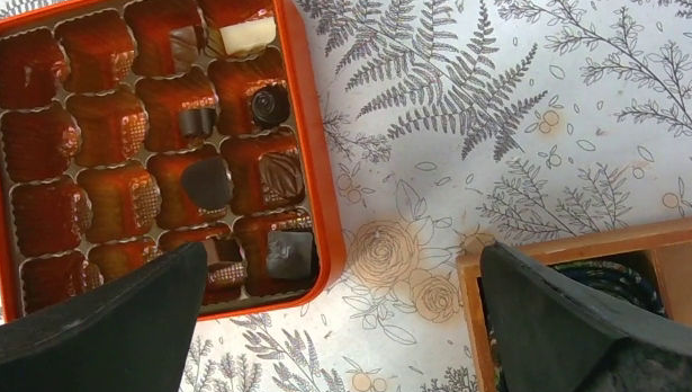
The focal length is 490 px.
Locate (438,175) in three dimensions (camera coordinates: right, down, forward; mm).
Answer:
(55, -12, 289)

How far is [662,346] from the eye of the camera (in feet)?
0.23

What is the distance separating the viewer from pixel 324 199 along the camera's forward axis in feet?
0.85

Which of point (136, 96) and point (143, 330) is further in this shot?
point (136, 96)

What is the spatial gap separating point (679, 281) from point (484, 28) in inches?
7.03

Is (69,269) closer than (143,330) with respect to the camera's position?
No

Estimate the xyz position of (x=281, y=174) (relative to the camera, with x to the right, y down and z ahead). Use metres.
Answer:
(-0.038, -0.013, 0.288)

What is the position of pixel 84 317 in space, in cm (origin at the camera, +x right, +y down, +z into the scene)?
(-4.7, 2.2, 8.7)

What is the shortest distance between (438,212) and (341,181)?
0.06 metres

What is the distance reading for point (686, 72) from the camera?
0.886ft

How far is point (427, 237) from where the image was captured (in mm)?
289

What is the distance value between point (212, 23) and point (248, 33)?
2.1 cm

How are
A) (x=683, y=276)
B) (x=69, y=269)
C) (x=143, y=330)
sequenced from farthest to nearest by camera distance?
(x=69, y=269), (x=683, y=276), (x=143, y=330)

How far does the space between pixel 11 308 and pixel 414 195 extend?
0.775 feet

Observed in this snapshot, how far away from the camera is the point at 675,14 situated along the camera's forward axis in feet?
0.89

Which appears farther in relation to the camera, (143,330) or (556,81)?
(556,81)

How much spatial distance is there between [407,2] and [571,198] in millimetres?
151

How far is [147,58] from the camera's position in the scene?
28.4cm

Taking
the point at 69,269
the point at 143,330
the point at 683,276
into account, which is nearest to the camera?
the point at 143,330

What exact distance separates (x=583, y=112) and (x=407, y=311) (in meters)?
0.15

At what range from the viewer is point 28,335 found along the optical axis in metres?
0.08

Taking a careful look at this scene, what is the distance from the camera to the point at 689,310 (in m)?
0.26

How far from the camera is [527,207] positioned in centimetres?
28.1
